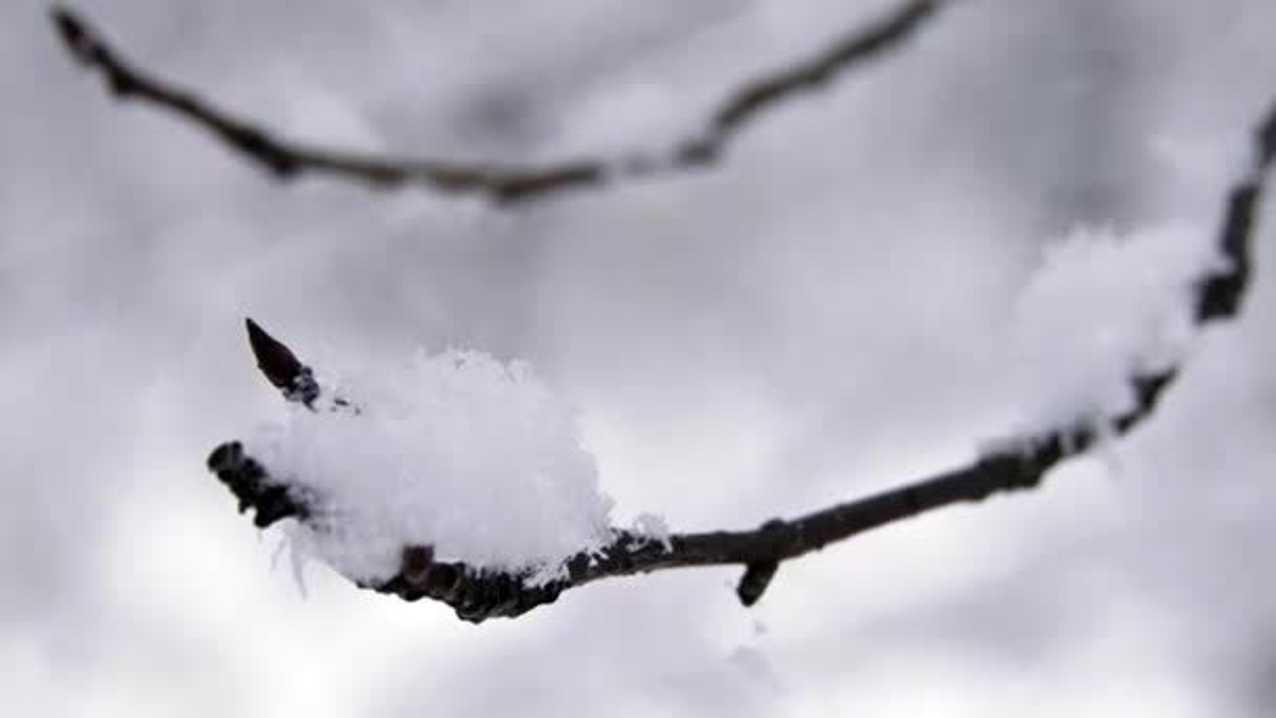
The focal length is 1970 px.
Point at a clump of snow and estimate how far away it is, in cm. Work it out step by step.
Position in the image: (439, 469)
Edge pixels: (250, 452), (594, 481)
Apparent size = sqrt((594 - 250)**2 + (481 - 452)**2) = 345 px
True size ~ 3.6 cm
Depth = focal length * true size / apparent size = 1970 * 3.6 / 345 = 20.6 cm
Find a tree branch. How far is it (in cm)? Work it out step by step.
Position in the image: (771, 536)
Edge pixels: (259, 519), (1232, 309)
Apparent size = sqrt((1232 - 259)**2 + (519 - 309)**2) = 995 px
True size ~ 9.4 cm
Depth = focal length * true size / apparent size = 1970 * 9.4 / 995 = 18.6 cm
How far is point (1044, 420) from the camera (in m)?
0.183
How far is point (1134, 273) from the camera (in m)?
0.191
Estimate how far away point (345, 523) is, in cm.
18.6
